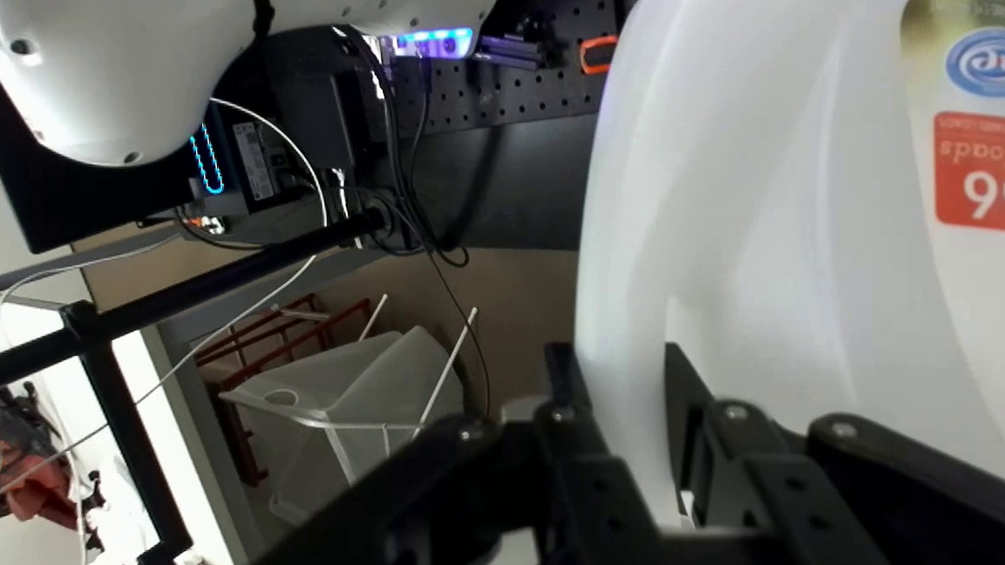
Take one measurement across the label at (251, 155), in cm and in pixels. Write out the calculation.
Real size ≈ 10.0 cm
Opposite edges: (242, 123), (265, 198)
Size in pixels = √((265 − 242)² + (198 − 123)²) = 78 px
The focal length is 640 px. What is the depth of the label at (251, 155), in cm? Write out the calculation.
Distance = focal length × real size / size in pixels = 640 × 10.0 / 78 = 82.1 cm
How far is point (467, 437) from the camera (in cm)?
11.7
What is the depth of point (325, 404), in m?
1.54
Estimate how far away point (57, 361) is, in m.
0.56
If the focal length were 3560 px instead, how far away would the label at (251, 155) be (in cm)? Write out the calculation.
Distance = focal length × real size / size in pixels = 3560 × 10.0 / 78 = 456.4 cm
